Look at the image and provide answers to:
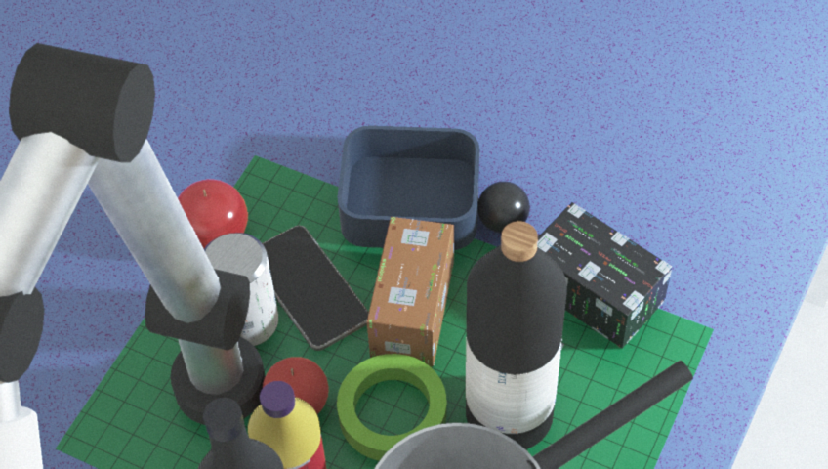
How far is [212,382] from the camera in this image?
1459 millimetres

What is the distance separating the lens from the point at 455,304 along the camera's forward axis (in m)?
1.573

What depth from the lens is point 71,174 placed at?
40.57 inches

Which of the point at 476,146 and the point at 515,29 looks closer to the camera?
the point at 476,146

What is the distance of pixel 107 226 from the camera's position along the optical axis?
1643 millimetres

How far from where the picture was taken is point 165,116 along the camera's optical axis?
68.11 inches

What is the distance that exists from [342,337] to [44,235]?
0.548 m

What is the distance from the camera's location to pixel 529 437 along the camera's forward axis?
1454mm

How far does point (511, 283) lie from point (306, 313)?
14.15 inches

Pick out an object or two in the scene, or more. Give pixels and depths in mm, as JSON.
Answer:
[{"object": "phone", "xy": [312, 289], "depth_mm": 1578}, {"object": "ball", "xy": [503, 205], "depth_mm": 1580}]

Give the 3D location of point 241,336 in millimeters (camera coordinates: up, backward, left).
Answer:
(-104, -1526, 176)

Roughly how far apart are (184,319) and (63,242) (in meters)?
0.337

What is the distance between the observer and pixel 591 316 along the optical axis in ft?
5.034

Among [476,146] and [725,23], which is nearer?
[476,146]

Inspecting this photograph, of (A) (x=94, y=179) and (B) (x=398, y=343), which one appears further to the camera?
(B) (x=398, y=343)

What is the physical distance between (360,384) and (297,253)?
0.603 feet

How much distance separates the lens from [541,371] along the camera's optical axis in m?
1.355

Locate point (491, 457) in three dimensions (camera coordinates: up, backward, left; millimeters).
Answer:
(-212, -1419, -74)
